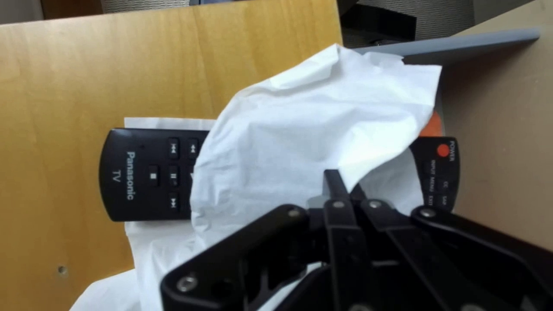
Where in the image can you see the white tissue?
(277, 142)

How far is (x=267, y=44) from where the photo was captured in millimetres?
199

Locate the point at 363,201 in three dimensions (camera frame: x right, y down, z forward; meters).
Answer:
(0.035, 0.018, 0.131)

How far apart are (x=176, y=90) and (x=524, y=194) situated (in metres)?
0.406

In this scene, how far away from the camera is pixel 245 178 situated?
0.167m

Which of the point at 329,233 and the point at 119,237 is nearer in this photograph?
the point at 329,233

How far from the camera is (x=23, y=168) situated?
17.7 cm

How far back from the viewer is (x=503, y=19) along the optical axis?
14.23 inches

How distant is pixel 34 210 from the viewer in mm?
179

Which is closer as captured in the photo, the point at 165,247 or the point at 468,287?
the point at 468,287

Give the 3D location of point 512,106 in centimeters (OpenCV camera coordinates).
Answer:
(27.3, -5.9, 37.1)

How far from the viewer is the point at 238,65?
0.196 metres

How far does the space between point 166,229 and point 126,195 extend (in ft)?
0.102

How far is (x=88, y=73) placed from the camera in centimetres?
18.0

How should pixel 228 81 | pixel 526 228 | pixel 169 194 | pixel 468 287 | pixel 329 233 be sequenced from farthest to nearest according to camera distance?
1. pixel 526 228
2. pixel 228 81
3. pixel 169 194
4. pixel 329 233
5. pixel 468 287

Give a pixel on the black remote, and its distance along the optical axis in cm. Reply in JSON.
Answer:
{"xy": [129, 172], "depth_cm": 16.9}

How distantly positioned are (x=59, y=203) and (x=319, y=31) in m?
0.188

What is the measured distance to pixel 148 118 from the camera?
0.187m

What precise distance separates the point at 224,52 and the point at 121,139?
78mm
